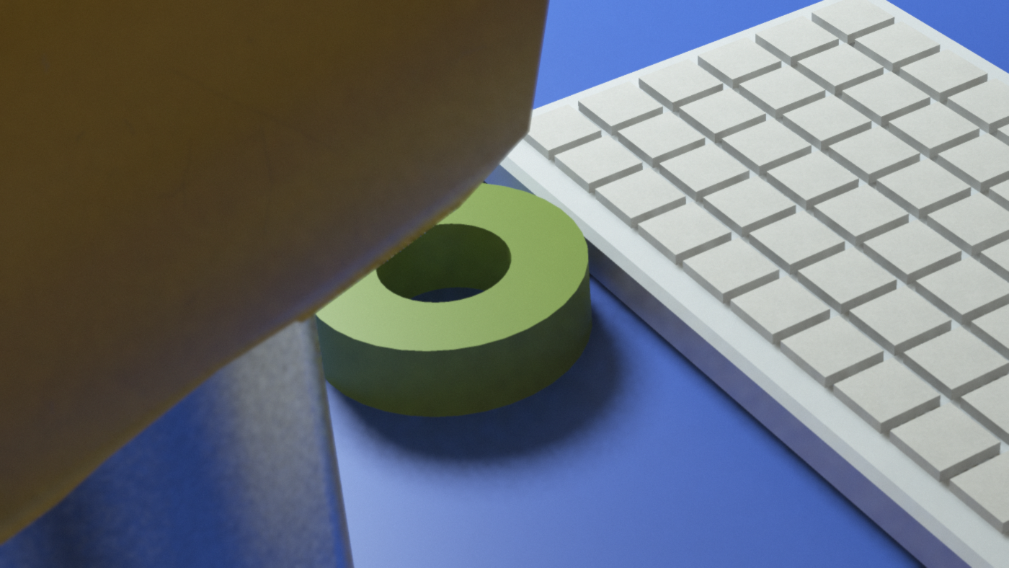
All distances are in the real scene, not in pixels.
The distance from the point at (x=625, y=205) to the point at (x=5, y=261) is 33 centimetres.
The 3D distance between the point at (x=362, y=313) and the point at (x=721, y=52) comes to 14 centimetres.
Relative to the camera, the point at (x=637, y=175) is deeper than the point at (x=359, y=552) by 8 centimetres.
